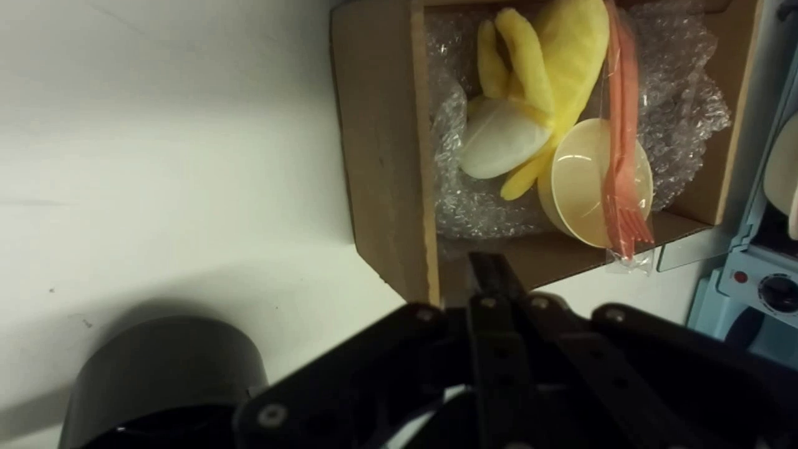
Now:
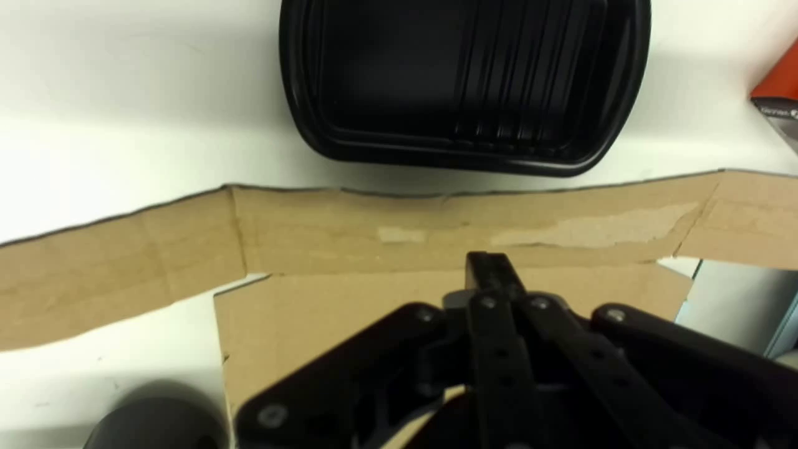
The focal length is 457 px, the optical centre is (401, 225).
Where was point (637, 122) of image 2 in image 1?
out of view
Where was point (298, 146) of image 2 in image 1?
out of view
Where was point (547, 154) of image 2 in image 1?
out of view
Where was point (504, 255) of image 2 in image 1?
on the gripper
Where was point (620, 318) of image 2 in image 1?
on the gripper
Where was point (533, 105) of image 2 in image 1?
out of view
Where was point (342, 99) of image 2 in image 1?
out of view
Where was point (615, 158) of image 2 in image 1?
out of view
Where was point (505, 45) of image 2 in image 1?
out of view
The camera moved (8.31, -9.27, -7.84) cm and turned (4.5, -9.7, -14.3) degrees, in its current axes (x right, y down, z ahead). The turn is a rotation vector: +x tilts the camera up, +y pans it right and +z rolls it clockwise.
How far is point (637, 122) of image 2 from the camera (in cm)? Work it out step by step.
Match in image 1: out of view, so can't triangulate
Depth ≈ 37.6 cm
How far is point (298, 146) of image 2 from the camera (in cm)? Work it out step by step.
Match in image 1: out of view, so can't triangulate
Depth ≈ 33.4 cm
